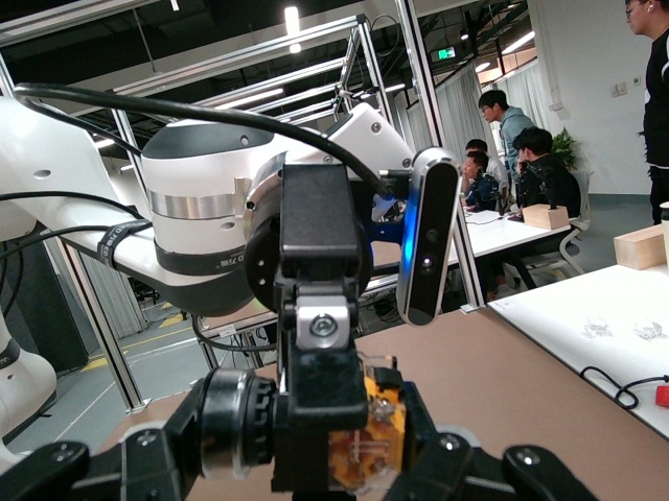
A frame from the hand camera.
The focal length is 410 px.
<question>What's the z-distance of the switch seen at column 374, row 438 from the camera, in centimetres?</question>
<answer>12.5 centimetres.</answer>
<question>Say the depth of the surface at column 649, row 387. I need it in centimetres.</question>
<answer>74.0 centimetres.</answer>
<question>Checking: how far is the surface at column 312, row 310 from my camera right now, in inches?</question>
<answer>5.3 inches.</answer>
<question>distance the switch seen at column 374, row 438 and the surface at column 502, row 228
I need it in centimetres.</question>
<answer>237.0 centimetres.</answer>
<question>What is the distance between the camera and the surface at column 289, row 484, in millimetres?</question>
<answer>127 millimetres.</answer>
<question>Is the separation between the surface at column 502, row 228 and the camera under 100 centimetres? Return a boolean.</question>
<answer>False</answer>
